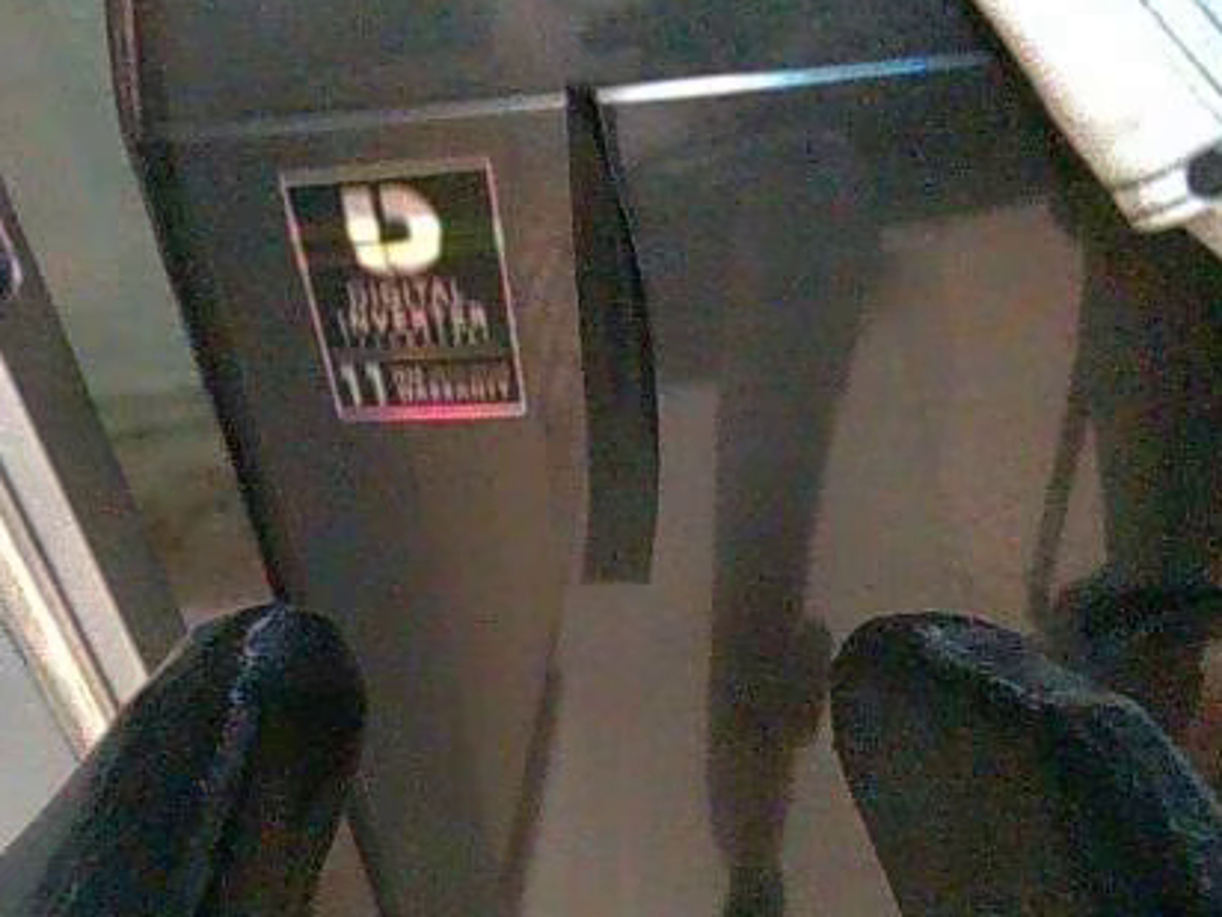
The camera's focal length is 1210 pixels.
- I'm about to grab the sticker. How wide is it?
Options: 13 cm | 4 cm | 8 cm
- 4 cm
